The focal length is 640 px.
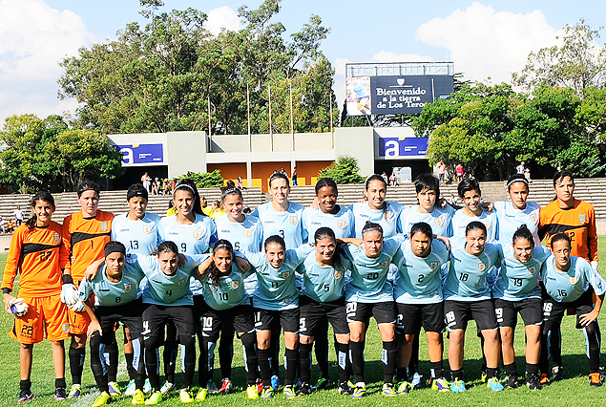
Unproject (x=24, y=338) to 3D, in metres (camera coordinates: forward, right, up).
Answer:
(6.00, -2.61, -1.26)

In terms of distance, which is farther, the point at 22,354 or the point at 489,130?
the point at 489,130

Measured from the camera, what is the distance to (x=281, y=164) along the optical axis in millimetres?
43000

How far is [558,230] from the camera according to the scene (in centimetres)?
659

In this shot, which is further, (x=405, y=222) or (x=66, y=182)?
(x=66, y=182)

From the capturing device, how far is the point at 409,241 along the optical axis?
6031mm

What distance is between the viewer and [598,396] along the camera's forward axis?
5.70 m

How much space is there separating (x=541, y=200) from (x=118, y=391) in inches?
1092

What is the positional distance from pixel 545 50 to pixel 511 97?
1314cm

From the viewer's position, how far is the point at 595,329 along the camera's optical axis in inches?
240

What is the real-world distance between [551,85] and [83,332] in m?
46.1

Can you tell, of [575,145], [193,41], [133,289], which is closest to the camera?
[133,289]

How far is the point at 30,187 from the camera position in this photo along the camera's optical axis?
38.0m

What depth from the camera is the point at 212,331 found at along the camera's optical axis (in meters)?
6.07

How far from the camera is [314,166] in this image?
43.0 meters

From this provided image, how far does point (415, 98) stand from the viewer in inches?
1683

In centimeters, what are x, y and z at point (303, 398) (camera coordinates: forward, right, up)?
(585, 0, -178)

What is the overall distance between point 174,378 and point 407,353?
7.45 feet

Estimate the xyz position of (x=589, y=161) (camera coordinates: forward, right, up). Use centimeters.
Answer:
(3456, 1541, 223)

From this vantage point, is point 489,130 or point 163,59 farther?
point 163,59

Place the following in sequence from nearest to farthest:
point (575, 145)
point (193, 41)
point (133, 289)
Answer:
point (133, 289) < point (575, 145) < point (193, 41)

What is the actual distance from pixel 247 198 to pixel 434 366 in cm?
2580

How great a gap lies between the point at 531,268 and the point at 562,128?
32.0 m
